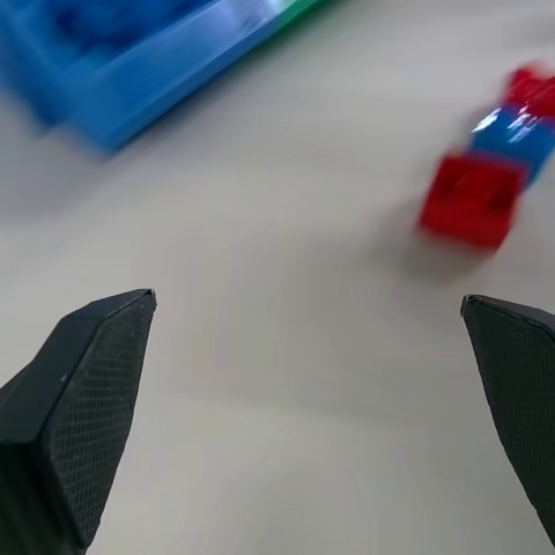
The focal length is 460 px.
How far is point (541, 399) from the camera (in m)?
0.073
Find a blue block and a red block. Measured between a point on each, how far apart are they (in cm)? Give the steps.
Blue block: pixel (510, 133), depth ≈ 19.0 cm
Red block: pixel (471, 201), depth ≈ 17.0 cm
Offset in the image plane ≈ 4.1 cm
Depth offset = 19.0 - 17.0 = 2.0 cm
Total distance = √(offset in the image plane² + depth offset²) = √(4.1² + 2.0²) = 4.6 cm
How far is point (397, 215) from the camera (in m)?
0.187
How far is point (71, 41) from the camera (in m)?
0.265
